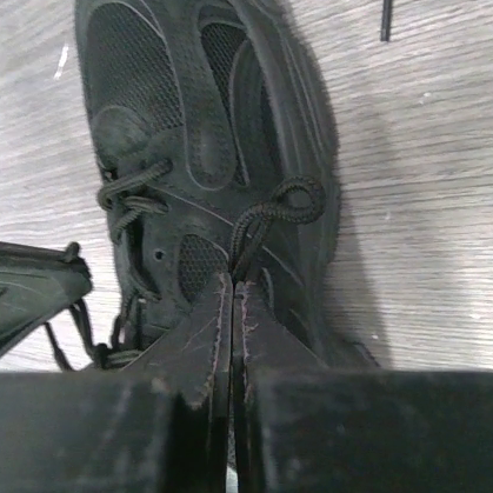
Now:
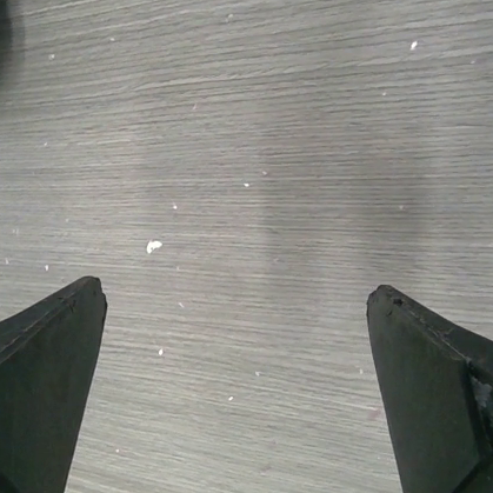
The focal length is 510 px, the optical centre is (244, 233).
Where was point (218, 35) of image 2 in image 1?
[409, 121]
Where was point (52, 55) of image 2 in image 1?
hidden
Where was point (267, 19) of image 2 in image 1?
[485, 93]
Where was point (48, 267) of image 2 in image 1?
hidden
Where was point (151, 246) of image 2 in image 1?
hidden
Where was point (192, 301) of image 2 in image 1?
hidden
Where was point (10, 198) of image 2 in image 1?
hidden
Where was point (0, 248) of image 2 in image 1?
hidden
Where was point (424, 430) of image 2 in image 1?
on the gripper
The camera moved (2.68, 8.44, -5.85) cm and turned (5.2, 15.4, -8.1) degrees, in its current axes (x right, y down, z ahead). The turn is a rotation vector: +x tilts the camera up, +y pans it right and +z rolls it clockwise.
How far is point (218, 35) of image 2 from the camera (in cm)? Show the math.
In image 1: (409, 121)
Lens distortion: small
Corrected for the turn = (409, 121) rotated by (-5.2, -15.4, 8.1) degrees = (276, 187)
Parallax in y = 187 - 35 = 152 px
Pixels from centre = 187 - 233 = -46 px
Depth = (focal length * move down - pixels from centre * move ahead) / parallax = (510 * 8.44 - (-46) * (-5.85)) / 152 = (4304.4 - 269.1) / 152 = 4035.3 / 152 = 26.5 cm
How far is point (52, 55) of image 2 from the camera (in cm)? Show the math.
In image 1: hidden, so can't triangulate
Estimated depth: about 30.7 cm
